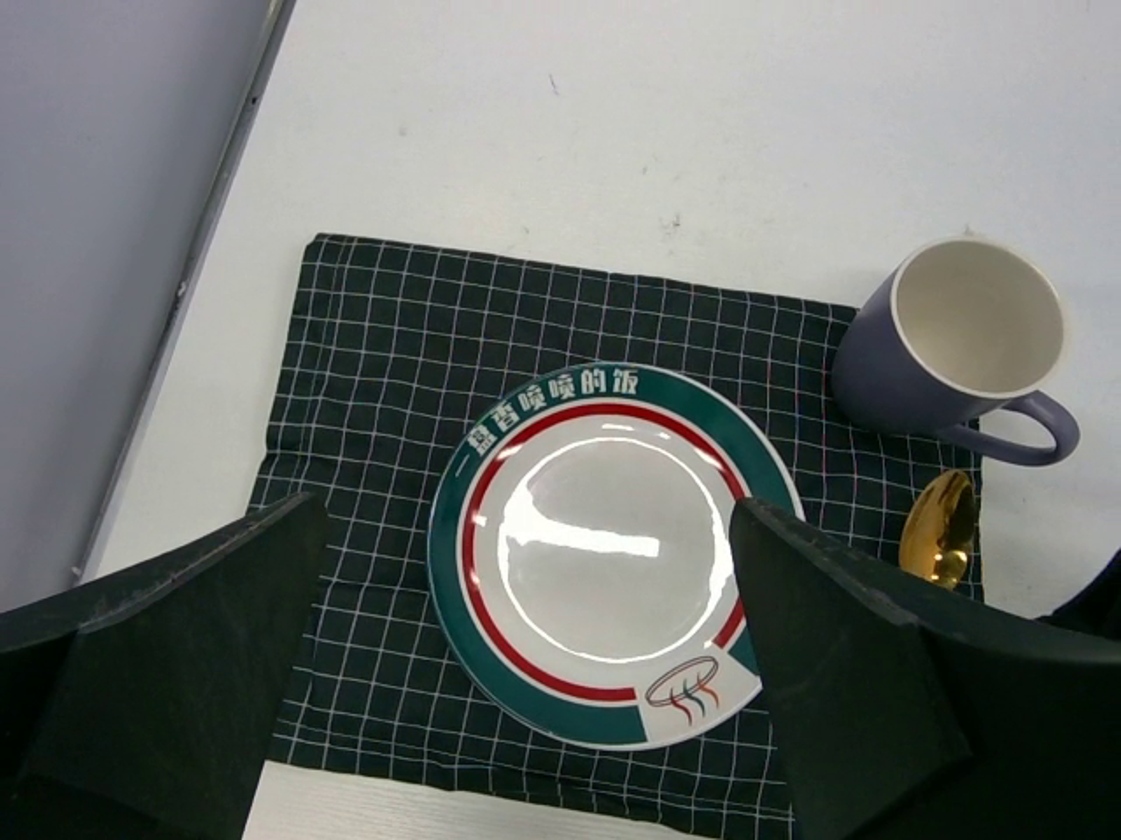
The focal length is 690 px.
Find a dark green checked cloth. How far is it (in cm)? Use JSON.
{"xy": [410, 336], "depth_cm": 39.6}
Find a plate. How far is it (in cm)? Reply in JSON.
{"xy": [589, 608], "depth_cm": 35.8}
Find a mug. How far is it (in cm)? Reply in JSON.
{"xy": [958, 336], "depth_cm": 34.6}
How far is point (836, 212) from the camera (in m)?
0.43
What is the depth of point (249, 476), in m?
0.38
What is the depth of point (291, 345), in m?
0.39
